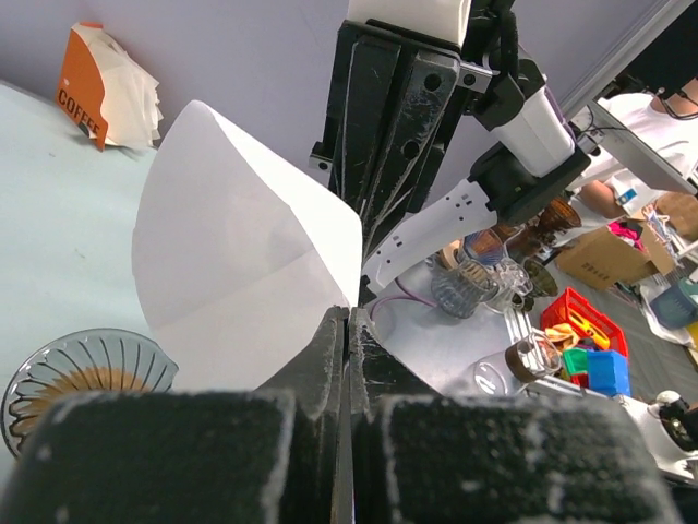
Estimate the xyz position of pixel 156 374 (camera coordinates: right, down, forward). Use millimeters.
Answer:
(-155, 87, 335)

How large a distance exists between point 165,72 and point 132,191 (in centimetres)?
21.3

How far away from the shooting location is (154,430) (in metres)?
0.03

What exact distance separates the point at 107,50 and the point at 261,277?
0.69 metres

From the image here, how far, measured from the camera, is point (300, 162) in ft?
2.72

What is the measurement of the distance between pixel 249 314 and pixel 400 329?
64.3cm

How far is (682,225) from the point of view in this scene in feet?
12.60

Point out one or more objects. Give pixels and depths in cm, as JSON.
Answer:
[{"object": "coffee filter", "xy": [240, 262], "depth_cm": 15.7}]

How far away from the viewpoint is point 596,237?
3043mm

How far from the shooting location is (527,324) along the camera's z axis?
100.3 centimetres

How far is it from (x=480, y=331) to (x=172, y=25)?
78.8 centimetres

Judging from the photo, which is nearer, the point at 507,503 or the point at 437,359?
the point at 507,503

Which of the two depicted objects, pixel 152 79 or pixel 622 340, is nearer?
pixel 152 79

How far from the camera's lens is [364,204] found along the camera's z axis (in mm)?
227

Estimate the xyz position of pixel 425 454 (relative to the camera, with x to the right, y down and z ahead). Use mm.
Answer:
(5, 14, 31)

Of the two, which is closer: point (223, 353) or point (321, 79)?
point (223, 353)

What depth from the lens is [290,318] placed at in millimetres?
154

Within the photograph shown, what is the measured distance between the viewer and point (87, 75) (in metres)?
0.64
